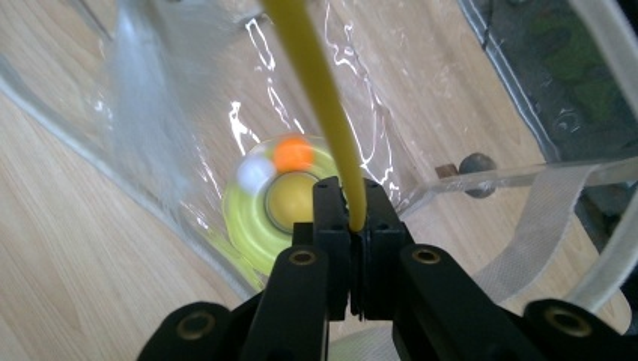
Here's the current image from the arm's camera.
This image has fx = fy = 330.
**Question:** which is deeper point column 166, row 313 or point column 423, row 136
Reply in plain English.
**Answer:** Point column 423, row 136, by depth.

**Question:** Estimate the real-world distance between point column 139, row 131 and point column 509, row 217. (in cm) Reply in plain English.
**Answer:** ~38.5 cm

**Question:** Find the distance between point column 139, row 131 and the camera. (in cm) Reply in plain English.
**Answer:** That's 29.1 cm.

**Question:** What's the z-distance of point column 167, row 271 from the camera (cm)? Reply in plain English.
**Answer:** About 28.8 cm from the camera.

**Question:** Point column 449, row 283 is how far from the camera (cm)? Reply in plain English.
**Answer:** Looks like 6.5 cm.

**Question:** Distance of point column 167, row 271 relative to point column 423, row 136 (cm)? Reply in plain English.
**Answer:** It comes to 28.0 cm.

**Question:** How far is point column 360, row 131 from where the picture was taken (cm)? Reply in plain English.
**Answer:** Maybe 32.9 cm.

